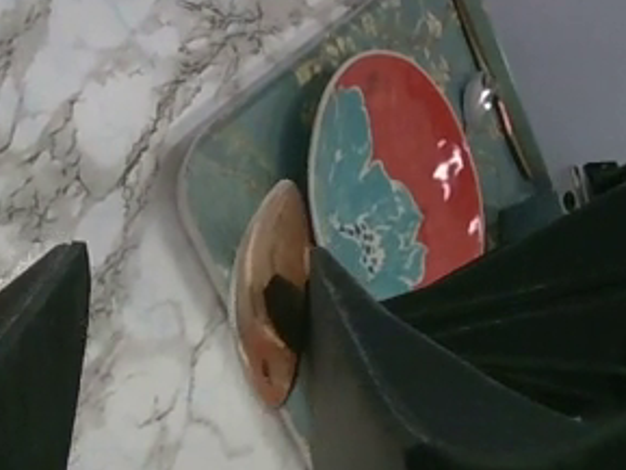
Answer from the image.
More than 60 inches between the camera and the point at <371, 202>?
No
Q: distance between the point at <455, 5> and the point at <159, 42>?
About 14.8 inches
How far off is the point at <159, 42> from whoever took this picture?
About 19.1 inches
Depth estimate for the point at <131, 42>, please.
About 18.4 inches
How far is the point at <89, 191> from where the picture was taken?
About 17.1 inches
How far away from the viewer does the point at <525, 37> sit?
About 31.3 inches
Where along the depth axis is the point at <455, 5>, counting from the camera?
About 30.5 inches
